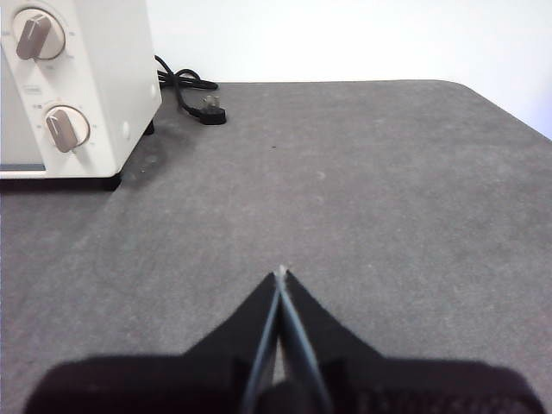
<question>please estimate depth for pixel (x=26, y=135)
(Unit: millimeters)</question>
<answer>344mm</answer>
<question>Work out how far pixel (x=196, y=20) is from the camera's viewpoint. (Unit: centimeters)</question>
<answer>67.0cm</answer>
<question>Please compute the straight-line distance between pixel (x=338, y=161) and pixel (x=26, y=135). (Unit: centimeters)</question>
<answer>31.6cm</answer>
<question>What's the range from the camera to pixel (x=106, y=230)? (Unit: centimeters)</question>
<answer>34.5cm</answer>
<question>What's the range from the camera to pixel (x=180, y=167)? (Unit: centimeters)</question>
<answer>44.4cm</answer>
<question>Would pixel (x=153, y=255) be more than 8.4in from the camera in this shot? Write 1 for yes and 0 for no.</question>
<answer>1</answer>
